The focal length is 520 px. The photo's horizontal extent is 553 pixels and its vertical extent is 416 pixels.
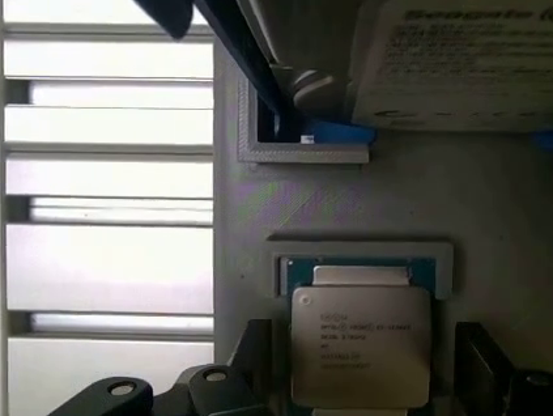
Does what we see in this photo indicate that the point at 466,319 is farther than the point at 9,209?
No

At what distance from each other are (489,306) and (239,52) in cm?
12.7

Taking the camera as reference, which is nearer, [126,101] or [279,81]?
[279,81]

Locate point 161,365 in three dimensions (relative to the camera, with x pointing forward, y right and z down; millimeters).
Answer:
(183, -39, 54)

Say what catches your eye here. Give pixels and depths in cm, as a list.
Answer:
- cpu (361, 343): 15.4 cm

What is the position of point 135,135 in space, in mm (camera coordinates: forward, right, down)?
(177, -47, -25)

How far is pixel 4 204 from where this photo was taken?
0.606 ft

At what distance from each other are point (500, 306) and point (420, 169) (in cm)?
5.1

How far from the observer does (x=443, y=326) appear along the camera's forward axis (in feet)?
0.537

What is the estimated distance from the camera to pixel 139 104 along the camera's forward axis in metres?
0.177

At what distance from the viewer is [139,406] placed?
96mm

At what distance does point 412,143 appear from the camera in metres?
0.161

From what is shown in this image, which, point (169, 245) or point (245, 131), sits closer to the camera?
point (245, 131)

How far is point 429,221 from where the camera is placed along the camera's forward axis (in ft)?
0.530

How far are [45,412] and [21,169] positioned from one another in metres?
0.085

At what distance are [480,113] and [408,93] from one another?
0.102 feet

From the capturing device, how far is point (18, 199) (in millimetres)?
185

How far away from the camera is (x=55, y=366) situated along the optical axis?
7.36 inches
